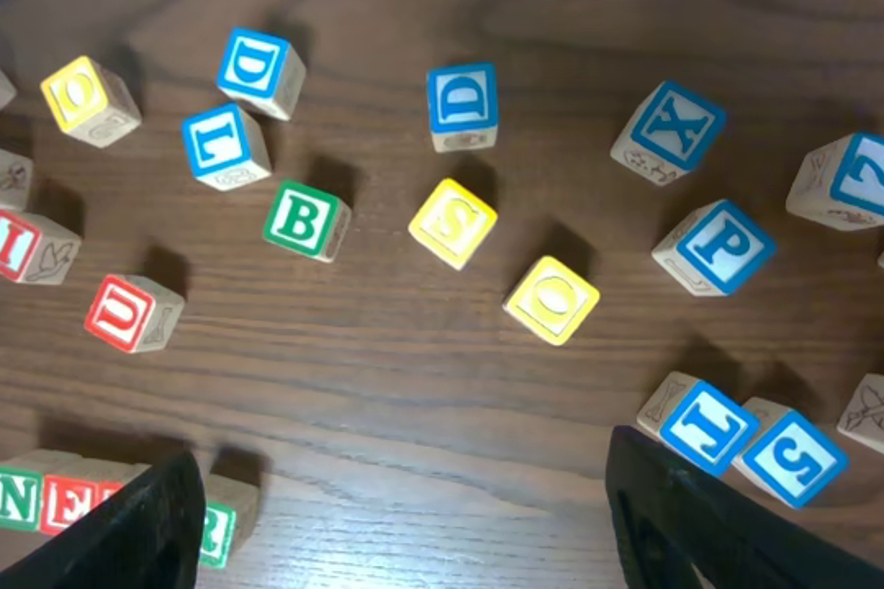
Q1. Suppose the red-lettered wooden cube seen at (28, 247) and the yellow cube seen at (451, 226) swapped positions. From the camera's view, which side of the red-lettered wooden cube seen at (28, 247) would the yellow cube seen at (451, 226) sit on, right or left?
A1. Left.

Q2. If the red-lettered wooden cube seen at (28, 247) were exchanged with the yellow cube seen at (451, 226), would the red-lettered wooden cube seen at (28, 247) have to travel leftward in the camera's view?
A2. No.

